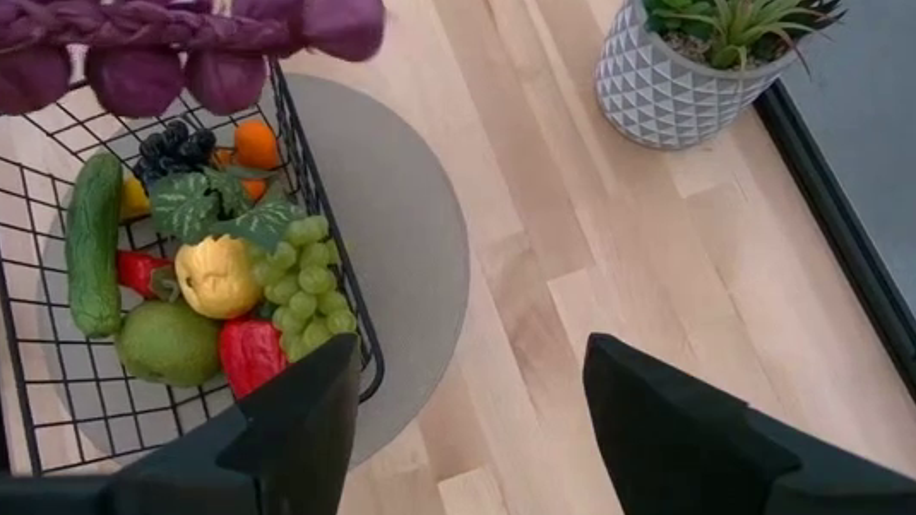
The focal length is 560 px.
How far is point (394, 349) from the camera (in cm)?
44.4
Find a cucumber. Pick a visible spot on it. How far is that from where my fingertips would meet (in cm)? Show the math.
Where the fingertips would meet: at (478, 350), depth ~ 10.9 cm
Cucumber: at (95, 245), depth ~ 40.5 cm
Ahead = object depth - fingertip depth = 40.5 - 10.9 = 29.6 cm
Right of the fingertips ~ -25.2 cm
Down from the fingertips ~ -2.6 cm
Straight-line distance = sqrt(ahead**2 + right**2 + down**2) = sqrt(29.6**2 + (-25.2)**2 + (-2.6)**2) = 39.0 cm
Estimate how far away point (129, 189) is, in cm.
45.6
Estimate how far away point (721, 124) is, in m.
0.446
